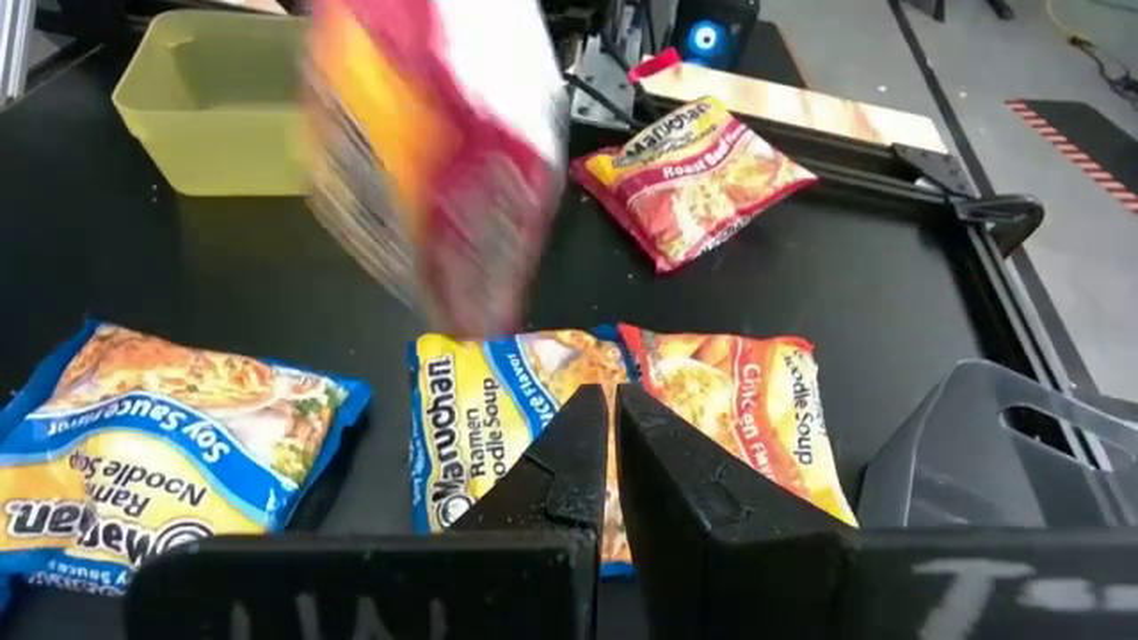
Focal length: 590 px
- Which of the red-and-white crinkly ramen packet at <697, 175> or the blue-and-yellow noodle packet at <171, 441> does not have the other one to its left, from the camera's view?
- the blue-and-yellow noodle packet
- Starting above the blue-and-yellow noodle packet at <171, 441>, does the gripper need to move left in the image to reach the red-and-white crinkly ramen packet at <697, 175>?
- no
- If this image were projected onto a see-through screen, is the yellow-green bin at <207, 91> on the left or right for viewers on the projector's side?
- left
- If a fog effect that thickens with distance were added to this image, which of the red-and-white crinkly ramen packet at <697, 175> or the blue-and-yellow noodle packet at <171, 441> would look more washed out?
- the red-and-white crinkly ramen packet
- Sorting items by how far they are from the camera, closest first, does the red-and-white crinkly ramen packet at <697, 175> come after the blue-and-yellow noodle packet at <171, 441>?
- yes
